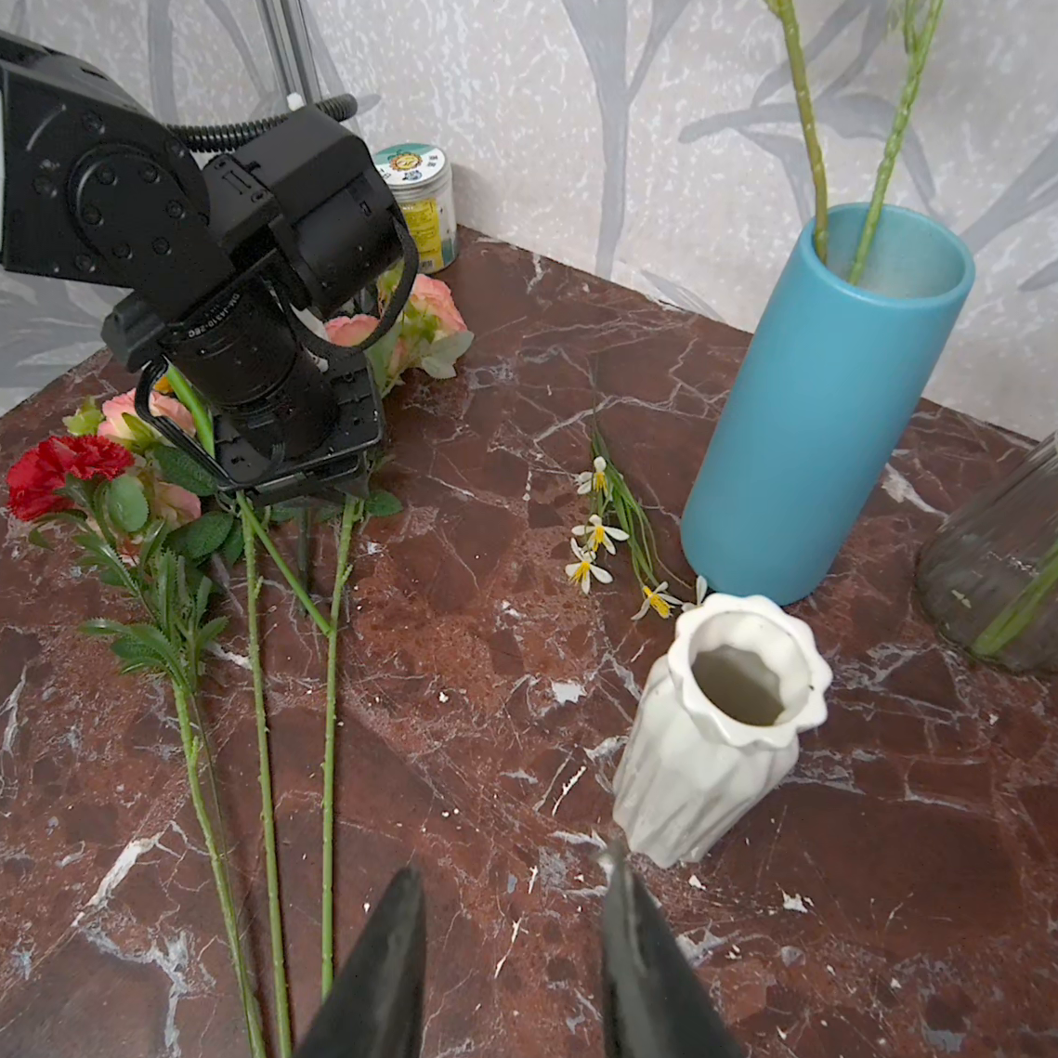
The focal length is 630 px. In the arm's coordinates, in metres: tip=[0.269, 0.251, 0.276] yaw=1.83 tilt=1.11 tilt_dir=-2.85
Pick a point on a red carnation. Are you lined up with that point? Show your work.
Red carnation: at (65, 463)
Going straight down, the gripper lands at: (547, 1002)
Offset right in the image: about -0.297 m
Offset up in the image: about 0.254 m
Image right, in the arm's axes = (cos(yaw), sin(yaw)) = (cos(1.83), sin(1.83)) = (-0.256, 0.967)
Image up, in the arm's axes = (-sin(yaw), cos(yaw)) = (-0.967, -0.256)
Move = offset right * image right + offset up * image up = -0.297 * (-0.256, 0.967) + 0.254 * (-0.967, -0.256) = (-0.170, -0.352) m
Target = tip + move = (0.269, 0.251) + (-0.170, -0.352) = (0.099, -0.101) m
Length of the move = sqrt((-0.170)^2 + (-0.352)^2) = 0.391 m
Lined up (within 0.02 m)? 0.391 >= 0.02, so no
